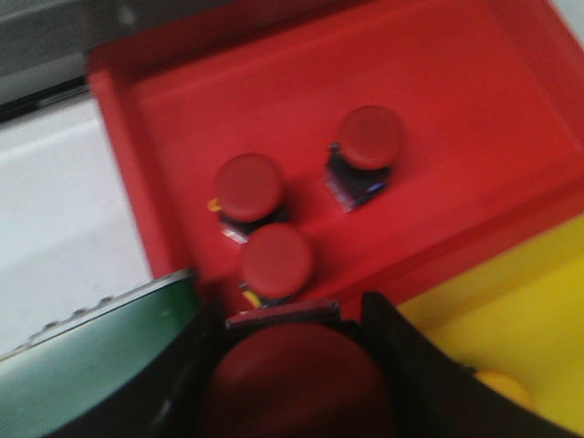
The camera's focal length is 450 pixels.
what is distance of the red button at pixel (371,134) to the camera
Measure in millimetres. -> 252
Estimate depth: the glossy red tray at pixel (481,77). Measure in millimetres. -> 351
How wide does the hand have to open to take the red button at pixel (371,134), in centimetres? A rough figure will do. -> 4
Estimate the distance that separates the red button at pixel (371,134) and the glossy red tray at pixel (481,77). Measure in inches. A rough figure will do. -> 6
